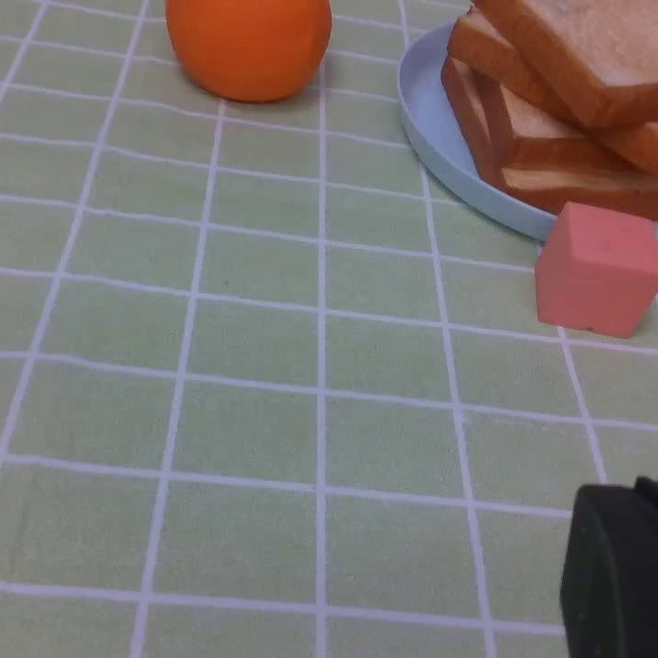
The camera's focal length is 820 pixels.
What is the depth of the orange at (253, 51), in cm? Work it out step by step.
True size ≈ 6.9 cm
Endpoints: (175, 51), (324, 51)
Size in pixels = 324 − 175 = 149 px
Depth = focal length × true size / size in pixels = 820 × 6.9 / 149 = 38.0 cm
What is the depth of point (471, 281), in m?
0.34
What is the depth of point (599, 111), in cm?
32.3
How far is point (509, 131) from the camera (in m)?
0.35
